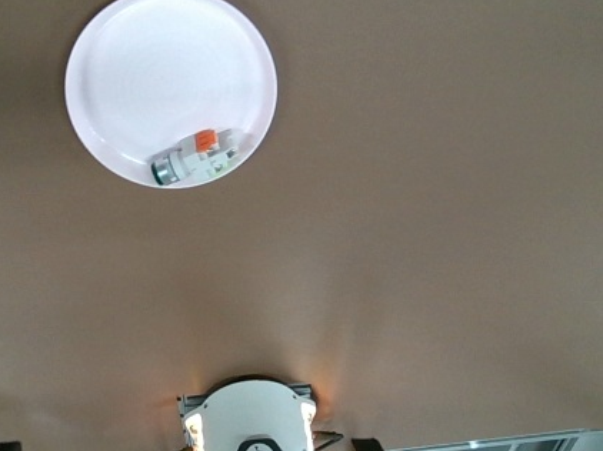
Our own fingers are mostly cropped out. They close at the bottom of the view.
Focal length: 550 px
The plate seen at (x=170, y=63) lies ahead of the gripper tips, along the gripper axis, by 13.4 in.
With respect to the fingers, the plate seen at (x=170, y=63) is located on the left.
